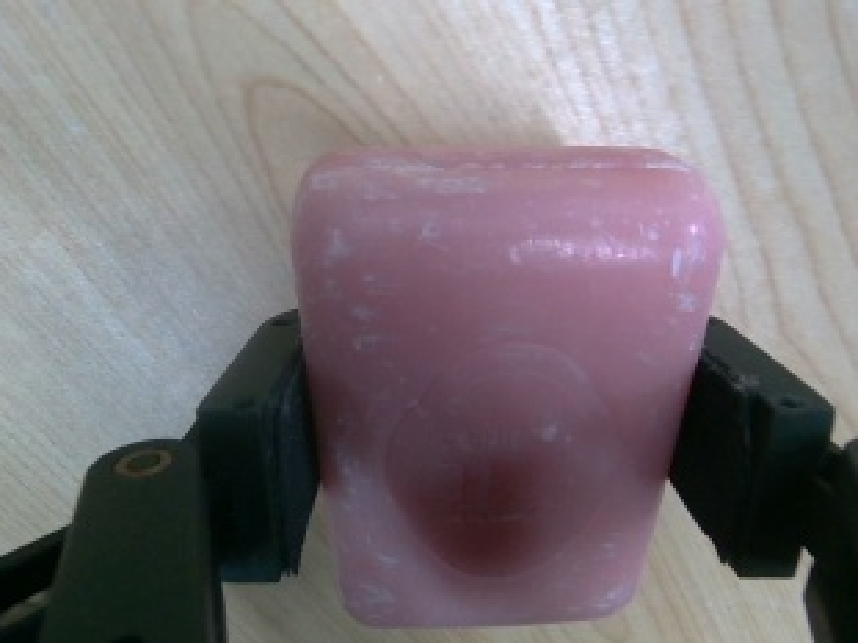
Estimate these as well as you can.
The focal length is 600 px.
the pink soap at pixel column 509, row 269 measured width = 0.047 metres
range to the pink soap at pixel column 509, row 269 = 0.065 metres
